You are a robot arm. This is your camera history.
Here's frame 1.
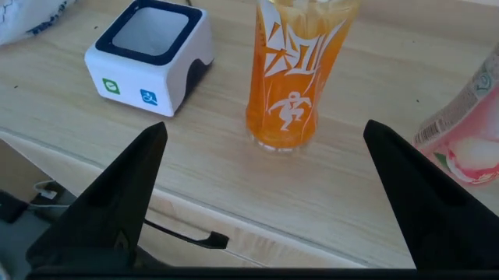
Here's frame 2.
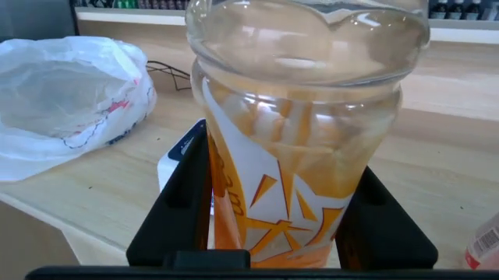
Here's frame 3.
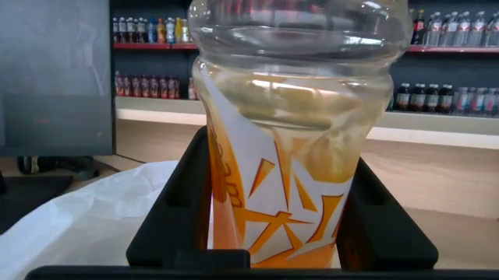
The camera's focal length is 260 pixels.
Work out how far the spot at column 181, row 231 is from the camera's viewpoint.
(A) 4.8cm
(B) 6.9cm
B

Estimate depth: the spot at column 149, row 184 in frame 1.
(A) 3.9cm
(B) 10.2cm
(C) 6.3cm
B

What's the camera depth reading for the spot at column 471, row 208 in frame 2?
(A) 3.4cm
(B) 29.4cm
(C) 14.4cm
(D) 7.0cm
B

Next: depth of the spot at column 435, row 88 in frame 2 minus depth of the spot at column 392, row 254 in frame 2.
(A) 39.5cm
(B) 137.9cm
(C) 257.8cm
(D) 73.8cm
A

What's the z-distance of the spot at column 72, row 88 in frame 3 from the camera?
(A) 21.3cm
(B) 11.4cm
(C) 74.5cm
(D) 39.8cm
D

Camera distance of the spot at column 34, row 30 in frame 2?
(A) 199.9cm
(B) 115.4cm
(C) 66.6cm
C

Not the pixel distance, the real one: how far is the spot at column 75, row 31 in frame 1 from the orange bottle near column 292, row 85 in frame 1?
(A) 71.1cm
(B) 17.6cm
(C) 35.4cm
C

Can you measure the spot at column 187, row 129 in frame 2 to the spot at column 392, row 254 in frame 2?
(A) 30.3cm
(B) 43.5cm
B

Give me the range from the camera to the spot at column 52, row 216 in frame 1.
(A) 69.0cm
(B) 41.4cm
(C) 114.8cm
C

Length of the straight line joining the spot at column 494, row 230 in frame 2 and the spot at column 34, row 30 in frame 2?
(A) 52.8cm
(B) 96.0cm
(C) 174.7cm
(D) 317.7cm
B

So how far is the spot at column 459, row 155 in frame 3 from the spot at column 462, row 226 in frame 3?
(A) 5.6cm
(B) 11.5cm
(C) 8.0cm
B

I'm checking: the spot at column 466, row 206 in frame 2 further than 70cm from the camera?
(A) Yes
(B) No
B

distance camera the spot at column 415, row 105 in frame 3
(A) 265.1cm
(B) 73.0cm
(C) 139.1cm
C

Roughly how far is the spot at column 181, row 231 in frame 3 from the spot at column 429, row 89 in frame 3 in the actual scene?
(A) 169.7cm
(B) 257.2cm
A

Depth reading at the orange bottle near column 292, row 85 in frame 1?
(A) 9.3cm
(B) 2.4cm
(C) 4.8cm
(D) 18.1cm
D

